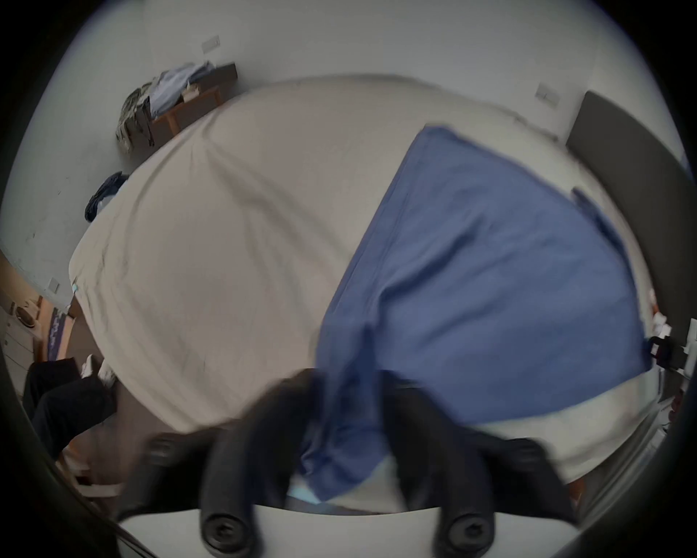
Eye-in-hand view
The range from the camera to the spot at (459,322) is 16.0 centimeters.
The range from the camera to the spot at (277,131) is 33.7 centimeters.
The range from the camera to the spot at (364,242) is 19.1 centimeters.
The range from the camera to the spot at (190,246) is 20.1 centimeters.
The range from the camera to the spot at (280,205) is 21.7 centimeters.
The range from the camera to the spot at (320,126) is 33.7 centimeters.
